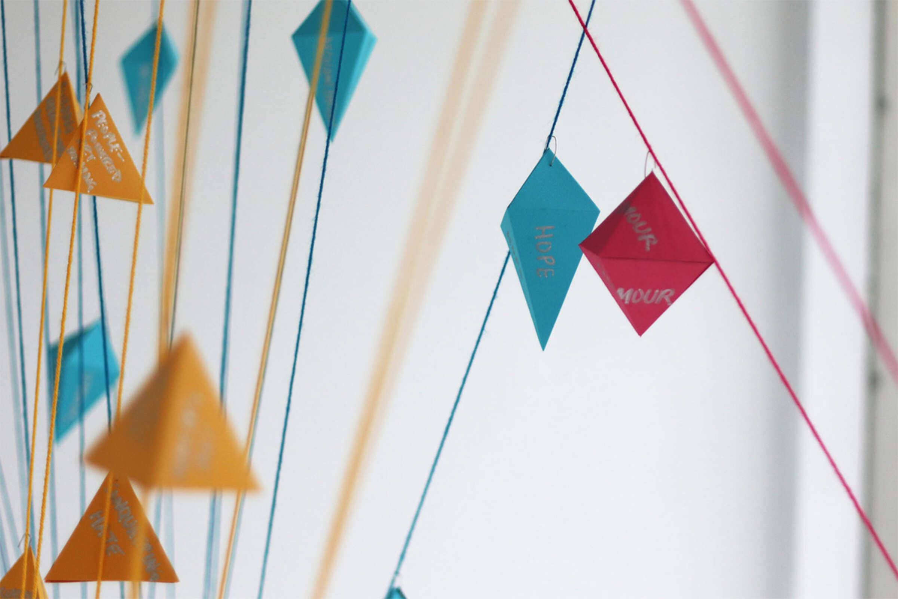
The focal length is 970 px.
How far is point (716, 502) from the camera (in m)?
0.741
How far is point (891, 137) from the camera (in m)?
0.711
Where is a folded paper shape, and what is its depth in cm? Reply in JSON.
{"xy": [547, 238], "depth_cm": 50.1}
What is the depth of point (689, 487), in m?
0.743
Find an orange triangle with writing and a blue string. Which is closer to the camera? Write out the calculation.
Orange triangle with writing: pixel (176, 432), depth ~ 38.8 cm
Blue string: pixel (477, 346), depth ~ 52.3 cm
Depths: 38.8 < 52.3
Answer: orange triangle with writing
